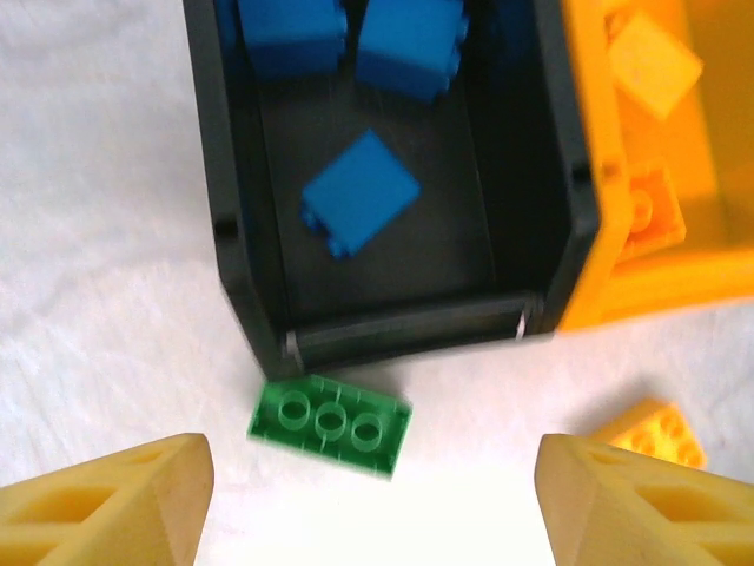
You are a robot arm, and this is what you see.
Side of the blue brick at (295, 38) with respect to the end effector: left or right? left
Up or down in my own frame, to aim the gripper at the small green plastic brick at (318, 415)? down
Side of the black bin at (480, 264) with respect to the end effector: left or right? right
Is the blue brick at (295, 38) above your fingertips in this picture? yes
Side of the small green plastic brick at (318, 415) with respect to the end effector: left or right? left
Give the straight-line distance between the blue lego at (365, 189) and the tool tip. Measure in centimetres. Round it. 12 centimetres
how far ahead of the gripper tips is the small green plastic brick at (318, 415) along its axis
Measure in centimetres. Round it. 8 centimetres
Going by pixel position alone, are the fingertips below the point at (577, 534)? no
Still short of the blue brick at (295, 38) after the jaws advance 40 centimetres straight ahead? no
